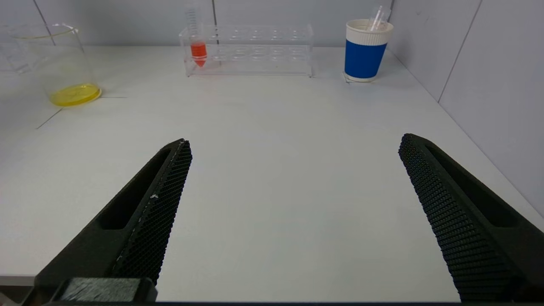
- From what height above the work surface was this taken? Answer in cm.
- It's 21 cm up.
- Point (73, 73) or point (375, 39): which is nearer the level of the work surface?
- It's point (73, 73).
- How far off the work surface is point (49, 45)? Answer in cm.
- It's 9 cm up.
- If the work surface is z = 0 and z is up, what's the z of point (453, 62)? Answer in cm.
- Its height is 6 cm.
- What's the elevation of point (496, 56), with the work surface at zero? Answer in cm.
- It's 10 cm up.
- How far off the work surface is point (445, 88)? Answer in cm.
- It's 3 cm up.
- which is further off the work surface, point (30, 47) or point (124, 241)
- Point (124, 241) is higher.
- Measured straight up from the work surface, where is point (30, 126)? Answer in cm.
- It's 0 cm up.
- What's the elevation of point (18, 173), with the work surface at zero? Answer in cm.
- Its height is 0 cm.
